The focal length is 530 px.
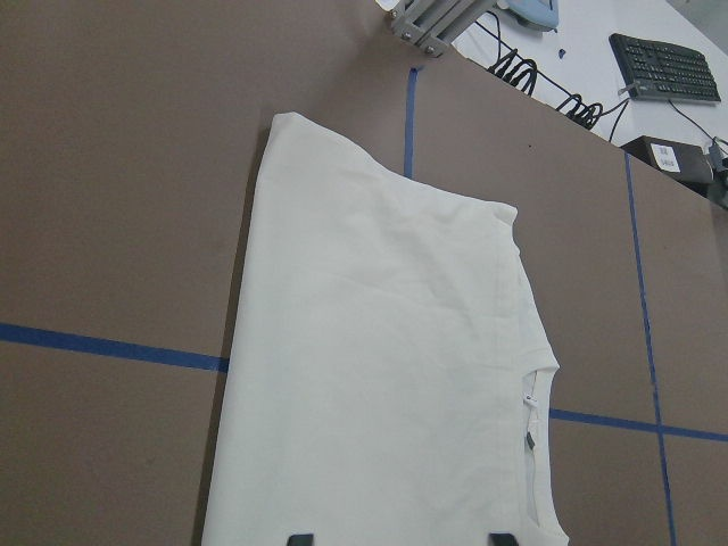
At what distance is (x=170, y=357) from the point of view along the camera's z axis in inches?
14.04

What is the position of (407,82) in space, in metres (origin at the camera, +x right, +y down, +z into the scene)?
(0.046, -0.206, 0.563)

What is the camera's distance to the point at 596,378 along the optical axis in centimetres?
60.7

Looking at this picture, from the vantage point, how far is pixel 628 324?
26.52 inches

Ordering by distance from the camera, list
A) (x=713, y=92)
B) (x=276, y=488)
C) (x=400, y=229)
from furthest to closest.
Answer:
1. (x=713, y=92)
2. (x=400, y=229)
3. (x=276, y=488)

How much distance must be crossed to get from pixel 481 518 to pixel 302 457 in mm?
182

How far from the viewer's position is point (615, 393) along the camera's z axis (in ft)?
2.036

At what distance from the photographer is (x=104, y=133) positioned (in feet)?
1.221

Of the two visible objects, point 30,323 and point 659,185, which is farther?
point 659,185

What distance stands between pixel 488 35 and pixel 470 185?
0.379 metres

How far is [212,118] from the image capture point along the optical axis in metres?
0.423

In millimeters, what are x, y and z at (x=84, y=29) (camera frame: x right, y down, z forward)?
(-204, -180, 384)

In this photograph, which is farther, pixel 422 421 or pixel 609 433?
pixel 609 433

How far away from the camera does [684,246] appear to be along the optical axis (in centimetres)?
81.7

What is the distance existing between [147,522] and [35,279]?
16.5cm

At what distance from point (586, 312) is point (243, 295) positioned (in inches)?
16.77

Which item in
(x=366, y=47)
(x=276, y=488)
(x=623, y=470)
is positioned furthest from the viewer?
(x=623, y=470)

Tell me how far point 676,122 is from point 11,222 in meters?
1.266

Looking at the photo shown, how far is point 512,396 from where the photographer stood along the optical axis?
0.520 m

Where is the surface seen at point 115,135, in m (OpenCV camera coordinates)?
(-0.177, -0.100, 0.376)

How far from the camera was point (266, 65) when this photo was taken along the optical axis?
46.7cm

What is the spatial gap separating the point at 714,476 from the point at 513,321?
40.1 cm
